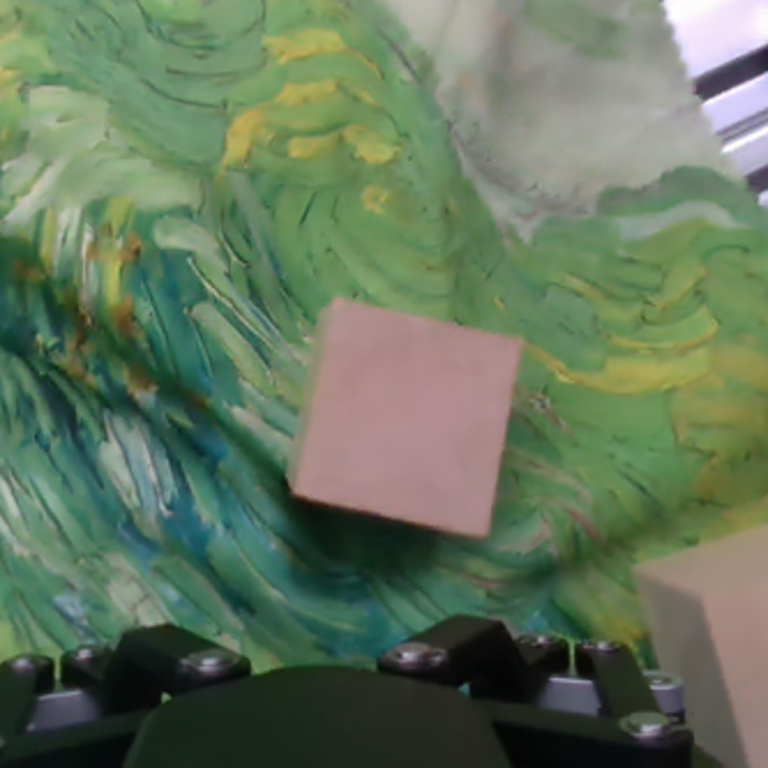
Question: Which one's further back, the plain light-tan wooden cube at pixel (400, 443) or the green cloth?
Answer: The green cloth.

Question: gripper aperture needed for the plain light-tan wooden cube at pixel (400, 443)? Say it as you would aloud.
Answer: Two inches.

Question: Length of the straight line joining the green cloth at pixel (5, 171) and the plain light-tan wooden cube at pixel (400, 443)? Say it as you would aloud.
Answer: Six inches.

